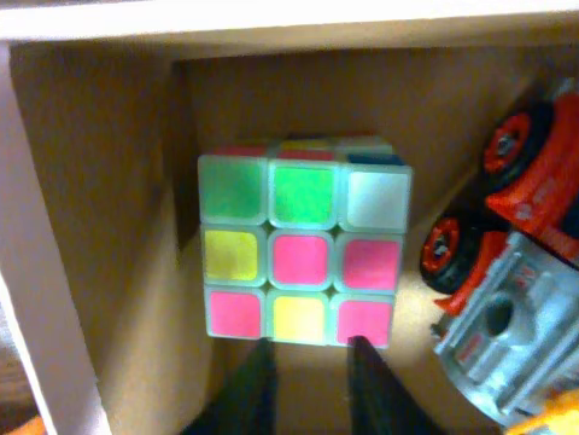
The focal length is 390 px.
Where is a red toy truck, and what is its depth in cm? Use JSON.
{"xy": [573, 150], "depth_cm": 11.0}
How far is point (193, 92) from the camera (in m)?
0.151
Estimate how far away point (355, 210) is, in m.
0.104
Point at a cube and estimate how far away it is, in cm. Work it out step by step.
Location: (233, 243)
Opposite edges: (203, 255), (264, 255)
Apparent size = 264 - 203 = 61 px
Actual size ~ 1.8 cm
Distance from the camera = focal length * actual size / apparent size = 390 * 1.8 / 61 = 11.5 cm
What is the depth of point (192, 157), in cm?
15.2
